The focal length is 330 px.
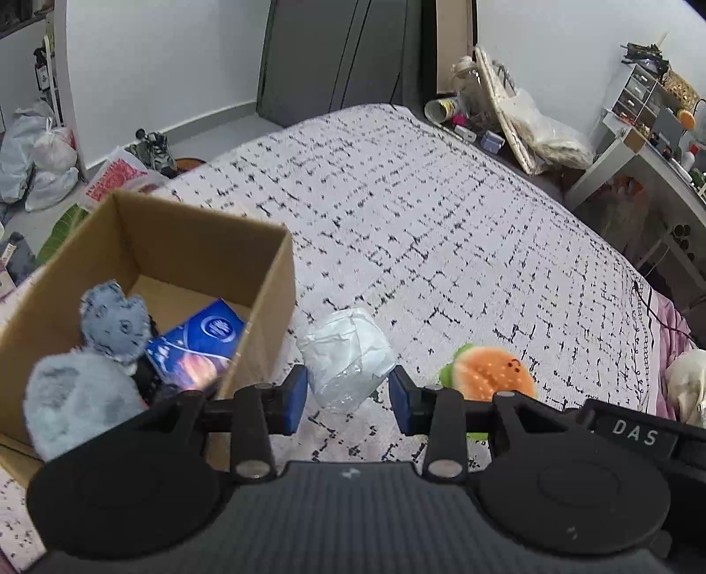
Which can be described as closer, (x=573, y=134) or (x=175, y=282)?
(x=175, y=282)

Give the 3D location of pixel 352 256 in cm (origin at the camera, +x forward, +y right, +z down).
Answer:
(32.5, 0.3, -3.8)

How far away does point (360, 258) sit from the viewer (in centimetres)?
32.5

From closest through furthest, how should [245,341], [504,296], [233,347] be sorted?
[245,341] → [233,347] → [504,296]

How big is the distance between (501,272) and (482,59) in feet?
2.120

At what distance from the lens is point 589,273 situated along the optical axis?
1.338 feet

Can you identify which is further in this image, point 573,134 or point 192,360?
point 573,134

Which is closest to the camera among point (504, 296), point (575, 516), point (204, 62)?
point (575, 516)

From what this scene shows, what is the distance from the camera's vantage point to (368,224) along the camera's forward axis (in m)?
0.357

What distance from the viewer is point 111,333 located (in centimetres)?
18.6

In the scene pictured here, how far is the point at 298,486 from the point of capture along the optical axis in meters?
0.055

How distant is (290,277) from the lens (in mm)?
214

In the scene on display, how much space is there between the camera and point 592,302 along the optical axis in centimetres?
36.7

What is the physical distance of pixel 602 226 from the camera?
73.3 centimetres

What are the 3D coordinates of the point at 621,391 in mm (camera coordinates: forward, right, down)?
(276, 323, 115)

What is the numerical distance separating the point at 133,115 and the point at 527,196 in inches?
52.90

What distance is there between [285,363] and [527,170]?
2.294 ft

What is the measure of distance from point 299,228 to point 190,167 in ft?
3.390

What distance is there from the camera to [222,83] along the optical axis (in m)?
1.190

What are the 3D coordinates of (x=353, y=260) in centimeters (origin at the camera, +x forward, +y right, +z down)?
(32.2, 0.4, -3.3)

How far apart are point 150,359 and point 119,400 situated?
54 mm

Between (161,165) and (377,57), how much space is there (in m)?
0.896

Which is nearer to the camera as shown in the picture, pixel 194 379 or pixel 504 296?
pixel 194 379
